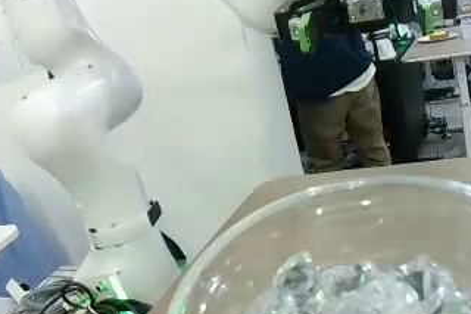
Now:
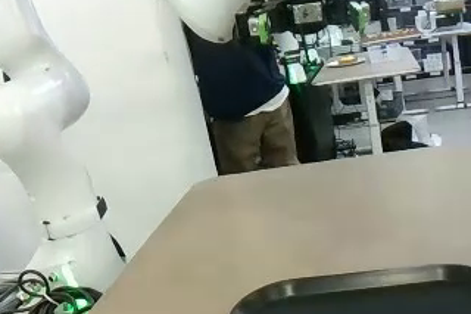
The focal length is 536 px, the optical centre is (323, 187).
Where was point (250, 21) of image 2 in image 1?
[292, 22]
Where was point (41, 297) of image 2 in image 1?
[86, 309]
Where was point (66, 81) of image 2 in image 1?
[112, 79]
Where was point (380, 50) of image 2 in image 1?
out of view
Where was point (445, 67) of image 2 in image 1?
out of view
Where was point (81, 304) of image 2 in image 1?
out of view
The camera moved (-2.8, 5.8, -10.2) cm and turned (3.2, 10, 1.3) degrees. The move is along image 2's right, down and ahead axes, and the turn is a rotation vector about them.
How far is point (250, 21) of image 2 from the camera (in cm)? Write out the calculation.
Match in image 1: (292, 22)
Lens distortion: too large to triangulate
Estimated depth ≈ 53.2 cm
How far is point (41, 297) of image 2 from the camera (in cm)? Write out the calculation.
Match in image 1: (86, 309)
Lens distortion: too large to triangulate
Estimated depth ≈ 76.2 cm
